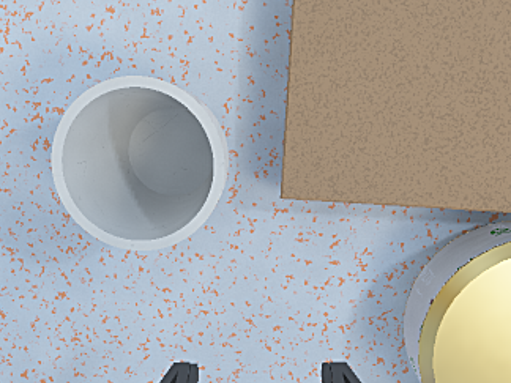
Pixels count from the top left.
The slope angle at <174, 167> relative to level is 0 degrees.
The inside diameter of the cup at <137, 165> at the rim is 4.7 cm.
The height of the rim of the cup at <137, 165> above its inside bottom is 5.2 cm.
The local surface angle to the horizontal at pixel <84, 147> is 86 degrees.
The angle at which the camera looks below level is 81 degrees.
